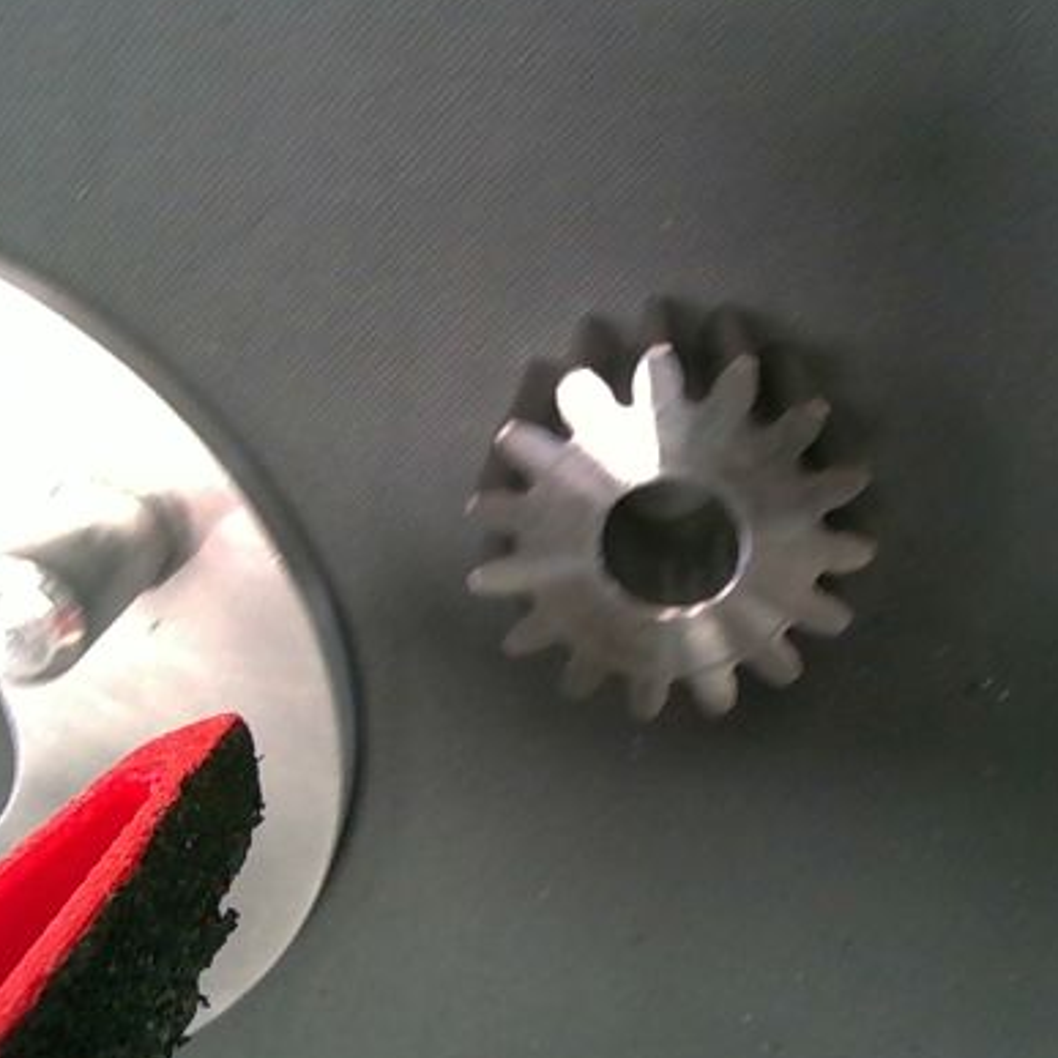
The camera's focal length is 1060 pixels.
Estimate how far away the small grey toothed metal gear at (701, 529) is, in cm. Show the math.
Actual size: about 3.4 cm
Edge pixels: (505, 536), (833, 525)
Apparent size = sqrt((833 - 505)^2 + (536 - 525)^2) = 328 px
Distance from the camera = focal length * actual size / apparent size = 1060 * 3.4 / 328 = 11.0 cm
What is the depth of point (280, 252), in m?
0.120
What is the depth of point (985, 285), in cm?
12.2
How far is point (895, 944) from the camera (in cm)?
16.0
